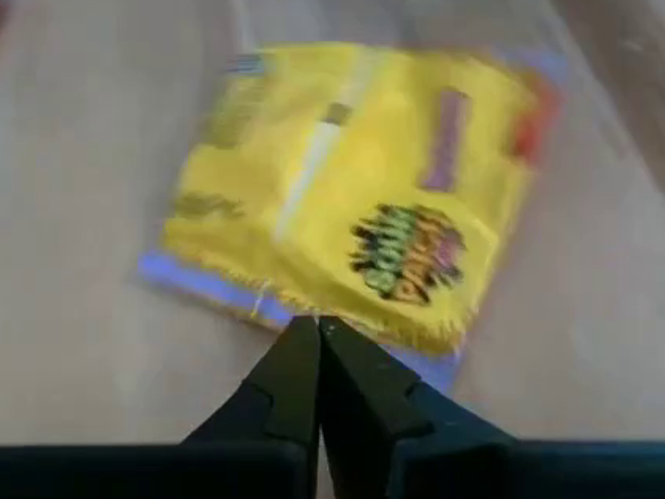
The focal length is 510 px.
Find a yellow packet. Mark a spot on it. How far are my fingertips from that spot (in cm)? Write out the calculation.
Where the fingertips would meet: at (323, 337), depth ≈ 10.9 cm
Yellow packet: at (359, 187), depth ≈ 11.9 cm
Ahead = object depth − fingertip depth = 11.9 − 10.9 = 1.0 cm
Right of the fingertips ≈ 0.9 cm
Down from the fingertips ≈ -3.3 cm
Straight-line distance = √(ahead² + right² + down²) = √(1.0² + 0.9² + (-3.3)²) = 3.6 cm
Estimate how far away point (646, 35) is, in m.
0.123
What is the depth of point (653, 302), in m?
0.100
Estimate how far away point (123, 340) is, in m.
0.134
